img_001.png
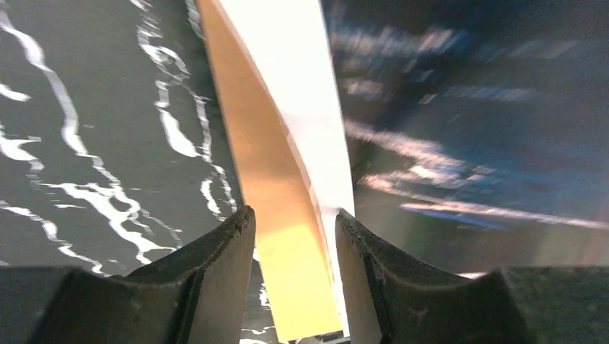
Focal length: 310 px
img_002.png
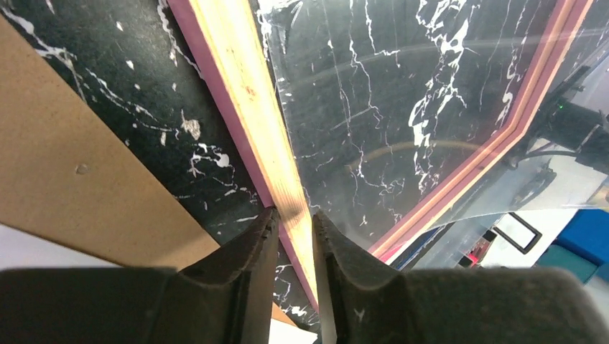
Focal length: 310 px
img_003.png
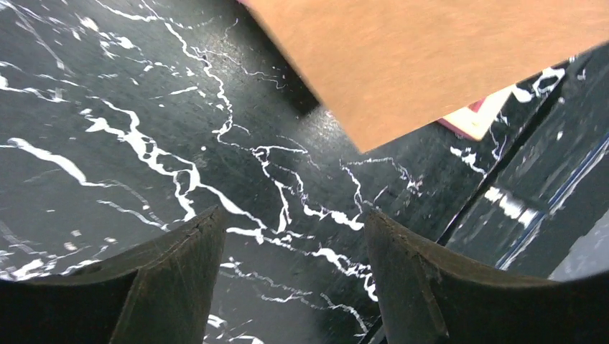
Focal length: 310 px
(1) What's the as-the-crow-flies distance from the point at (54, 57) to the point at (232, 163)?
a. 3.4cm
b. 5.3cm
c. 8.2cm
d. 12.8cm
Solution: d
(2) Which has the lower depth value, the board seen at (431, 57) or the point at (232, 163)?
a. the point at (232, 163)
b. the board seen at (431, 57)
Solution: b
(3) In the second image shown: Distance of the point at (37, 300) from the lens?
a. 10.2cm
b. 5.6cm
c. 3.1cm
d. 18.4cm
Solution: c
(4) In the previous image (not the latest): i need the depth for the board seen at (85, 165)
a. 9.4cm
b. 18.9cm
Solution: a
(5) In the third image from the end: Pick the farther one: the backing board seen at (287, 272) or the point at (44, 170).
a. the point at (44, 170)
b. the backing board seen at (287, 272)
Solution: b
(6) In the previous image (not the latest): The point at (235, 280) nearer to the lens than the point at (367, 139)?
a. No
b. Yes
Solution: b
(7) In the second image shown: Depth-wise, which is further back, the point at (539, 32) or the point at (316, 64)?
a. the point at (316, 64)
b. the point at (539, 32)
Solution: b
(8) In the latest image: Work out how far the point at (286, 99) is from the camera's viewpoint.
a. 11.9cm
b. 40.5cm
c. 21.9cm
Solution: c
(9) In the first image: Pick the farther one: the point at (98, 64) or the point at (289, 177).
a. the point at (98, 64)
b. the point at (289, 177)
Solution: b
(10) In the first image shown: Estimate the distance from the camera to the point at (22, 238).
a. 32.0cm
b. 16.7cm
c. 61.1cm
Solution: b
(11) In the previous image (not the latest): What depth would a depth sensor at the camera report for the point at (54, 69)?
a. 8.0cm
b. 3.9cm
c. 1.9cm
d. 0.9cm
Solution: a
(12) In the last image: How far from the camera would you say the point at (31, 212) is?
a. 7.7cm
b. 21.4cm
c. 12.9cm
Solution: b
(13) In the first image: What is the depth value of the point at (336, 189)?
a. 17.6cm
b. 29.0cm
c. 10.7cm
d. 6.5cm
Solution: a
